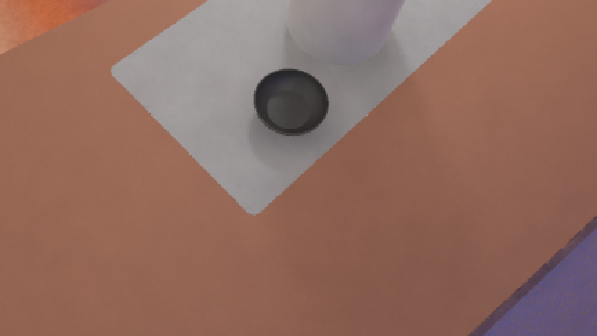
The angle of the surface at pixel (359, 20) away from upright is 0 degrees.
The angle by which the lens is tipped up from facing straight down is 24 degrees.
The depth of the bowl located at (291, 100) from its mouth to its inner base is 2 cm.
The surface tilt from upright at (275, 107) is 89 degrees.
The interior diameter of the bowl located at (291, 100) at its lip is 8 cm.
